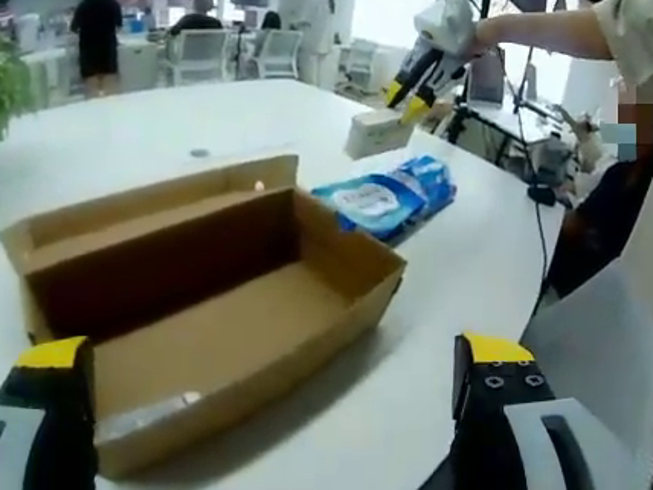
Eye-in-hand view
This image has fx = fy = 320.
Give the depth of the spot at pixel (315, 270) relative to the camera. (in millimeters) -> Roughly 370 millimeters.
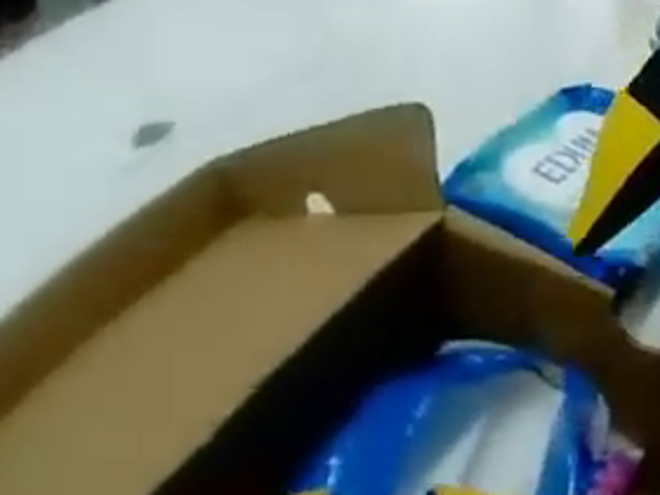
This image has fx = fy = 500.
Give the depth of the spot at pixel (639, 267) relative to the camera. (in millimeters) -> Roughly 198 millimeters.
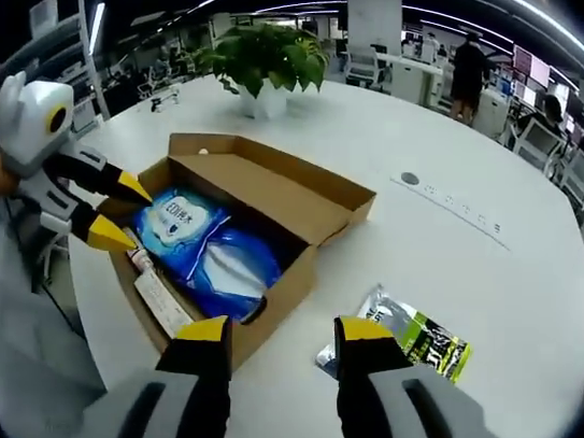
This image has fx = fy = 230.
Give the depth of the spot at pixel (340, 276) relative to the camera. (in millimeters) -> Roughly 271 millimeters.
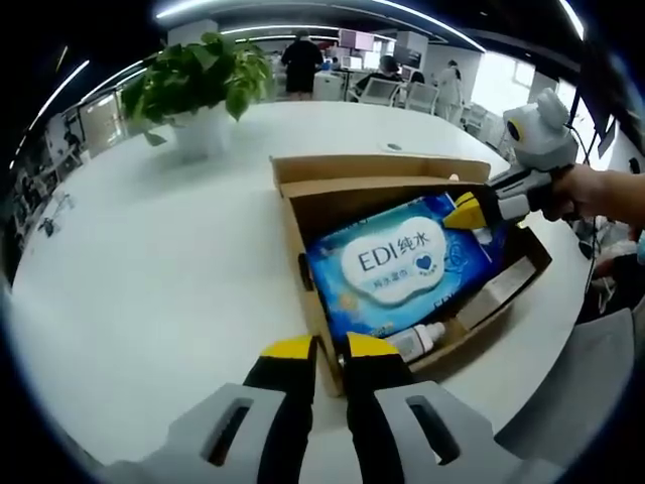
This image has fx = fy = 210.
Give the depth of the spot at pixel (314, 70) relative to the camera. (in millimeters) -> Roughly 2043 millimeters.
